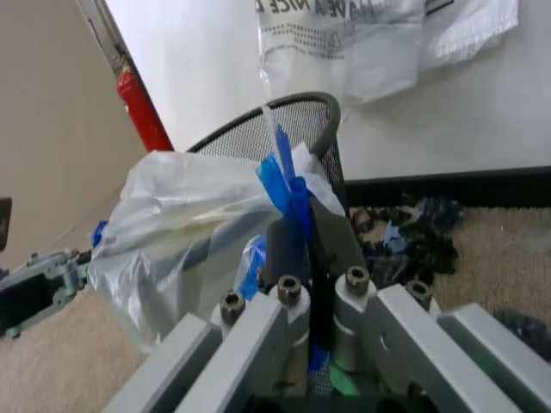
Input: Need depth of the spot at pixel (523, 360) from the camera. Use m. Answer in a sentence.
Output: It's 0.061 metres away.
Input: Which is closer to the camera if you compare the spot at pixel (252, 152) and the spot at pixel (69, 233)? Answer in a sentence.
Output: The spot at pixel (252, 152) sits closer.
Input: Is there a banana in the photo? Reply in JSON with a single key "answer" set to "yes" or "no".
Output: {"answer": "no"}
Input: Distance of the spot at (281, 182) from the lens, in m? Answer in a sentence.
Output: The depth is 0.123 metres.
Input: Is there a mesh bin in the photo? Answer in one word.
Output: Yes
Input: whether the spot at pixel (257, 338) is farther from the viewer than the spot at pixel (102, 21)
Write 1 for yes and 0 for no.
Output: 0
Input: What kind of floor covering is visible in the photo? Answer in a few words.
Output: Brown or tan carpet
